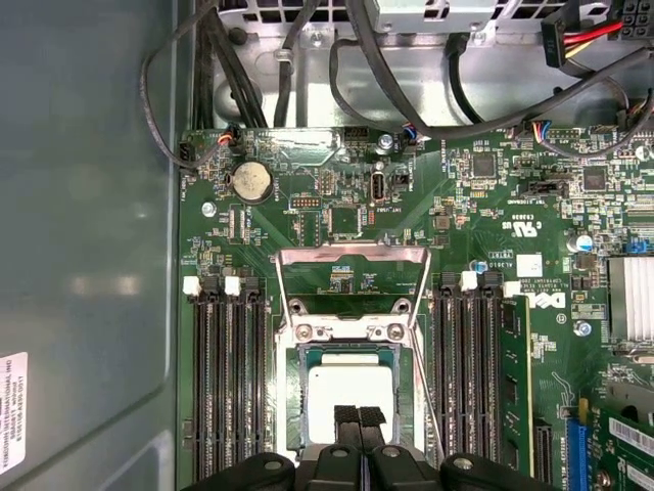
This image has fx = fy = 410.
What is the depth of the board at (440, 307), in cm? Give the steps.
Physical size ≈ 22.3 cm
Opposite edges: (180, 306), (608, 309)
Size in the image = √((608 − 180)² + (309 − 306)²) = 428 px
Depth = focal length × physical size / size in the image = 410 × 22.3 / 428 = 21.4 cm
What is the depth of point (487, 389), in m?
0.20
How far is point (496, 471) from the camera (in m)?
0.10
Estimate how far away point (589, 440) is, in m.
0.19
